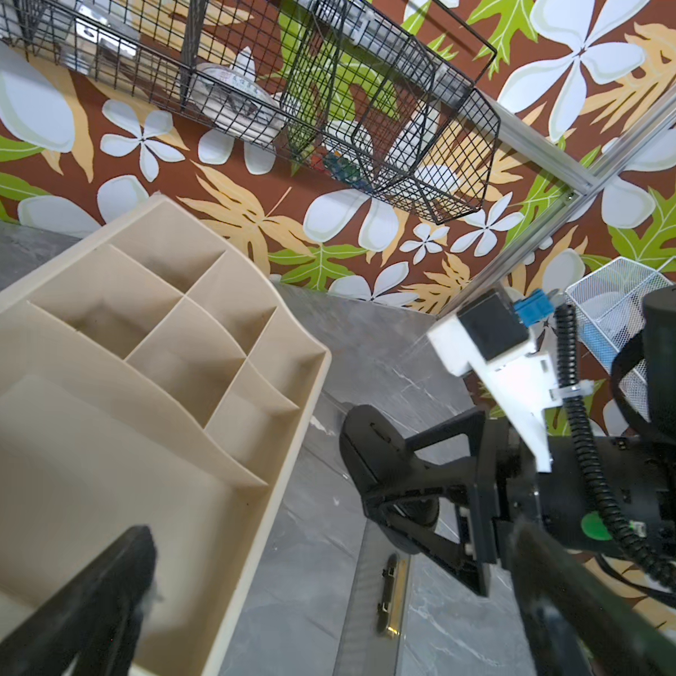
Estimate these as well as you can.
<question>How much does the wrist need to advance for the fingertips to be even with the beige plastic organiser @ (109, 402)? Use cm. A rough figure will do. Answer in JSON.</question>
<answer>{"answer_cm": 10}</answer>
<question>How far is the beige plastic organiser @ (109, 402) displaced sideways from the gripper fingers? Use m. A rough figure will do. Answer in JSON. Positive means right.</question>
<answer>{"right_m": -0.12}</answer>
